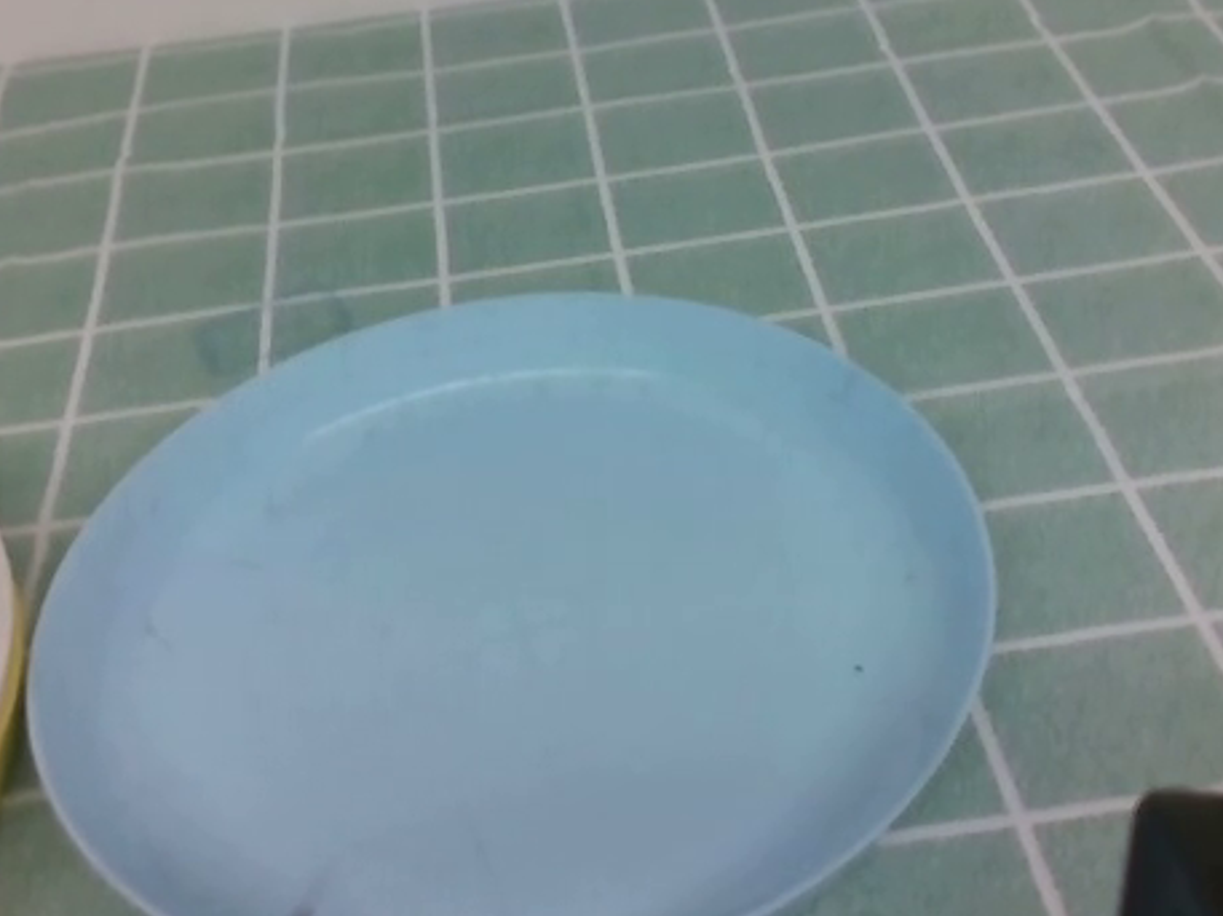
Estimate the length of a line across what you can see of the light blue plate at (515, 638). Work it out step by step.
Physical size ≈ 19.0 cm
Edge pixels: (30, 726), (991, 565)
Size in pixels = √((991 - 30)² + (726 - 565)²) = 974 px
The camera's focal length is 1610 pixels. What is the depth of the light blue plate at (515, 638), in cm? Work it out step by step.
Distance from the camera = focal length × physical size / size in pixels = 1610 × 19.0 / 974 = 31.4 cm
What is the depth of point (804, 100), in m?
0.477
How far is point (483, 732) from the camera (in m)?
0.317
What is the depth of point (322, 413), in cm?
38.4
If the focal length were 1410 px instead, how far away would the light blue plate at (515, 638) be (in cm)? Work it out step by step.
Distance from the camera = focal length × physical size / size in pixels = 1410 × 19.0 / 974 = 27.5 cm
